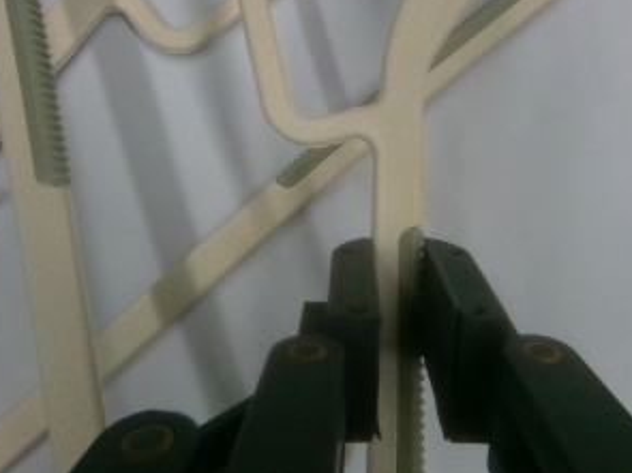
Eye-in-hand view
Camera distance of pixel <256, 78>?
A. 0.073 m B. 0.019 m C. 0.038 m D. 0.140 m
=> D
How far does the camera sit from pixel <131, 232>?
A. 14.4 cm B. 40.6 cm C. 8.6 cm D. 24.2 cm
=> A
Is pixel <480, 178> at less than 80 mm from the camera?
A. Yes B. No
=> B
